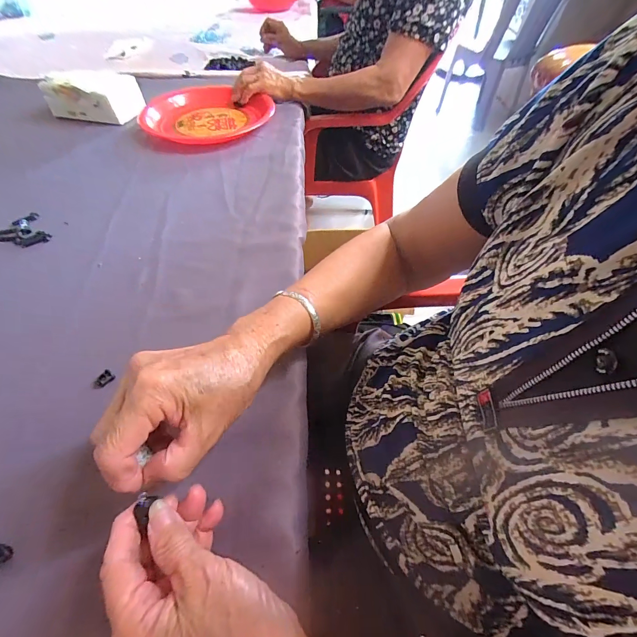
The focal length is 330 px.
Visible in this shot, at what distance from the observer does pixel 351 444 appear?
315 millimetres

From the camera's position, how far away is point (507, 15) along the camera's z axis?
1589mm

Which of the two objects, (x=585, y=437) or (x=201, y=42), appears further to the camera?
(x=201, y=42)

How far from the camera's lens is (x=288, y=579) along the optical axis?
0.232 metres

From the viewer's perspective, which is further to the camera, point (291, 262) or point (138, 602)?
point (291, 262)

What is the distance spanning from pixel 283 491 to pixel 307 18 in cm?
200.6

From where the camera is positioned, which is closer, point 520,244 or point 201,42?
point 520,244

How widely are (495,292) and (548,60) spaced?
106.0 centimetres

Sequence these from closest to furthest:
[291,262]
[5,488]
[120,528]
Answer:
[120,528] → [5,488] → [291,262]

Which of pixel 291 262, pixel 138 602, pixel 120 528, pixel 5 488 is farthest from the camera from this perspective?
pixel 291 262

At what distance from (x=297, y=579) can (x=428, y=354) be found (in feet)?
0.677

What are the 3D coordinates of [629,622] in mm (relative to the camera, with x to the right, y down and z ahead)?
(129, 126, 138)

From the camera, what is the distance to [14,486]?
0.263m

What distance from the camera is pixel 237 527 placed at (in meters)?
0.249

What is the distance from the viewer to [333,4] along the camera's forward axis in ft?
5.179

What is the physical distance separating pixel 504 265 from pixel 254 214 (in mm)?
362

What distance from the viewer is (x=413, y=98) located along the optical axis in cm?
75.0

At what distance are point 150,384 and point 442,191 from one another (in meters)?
0.285

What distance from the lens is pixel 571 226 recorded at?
0.621 ft

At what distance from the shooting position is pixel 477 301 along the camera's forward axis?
24.5cm

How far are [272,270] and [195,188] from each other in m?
0.241

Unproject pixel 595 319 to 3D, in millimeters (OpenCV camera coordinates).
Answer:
(136, 1, 164)

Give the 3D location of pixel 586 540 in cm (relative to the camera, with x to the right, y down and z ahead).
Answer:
(11.8, 9.8, 14.7)
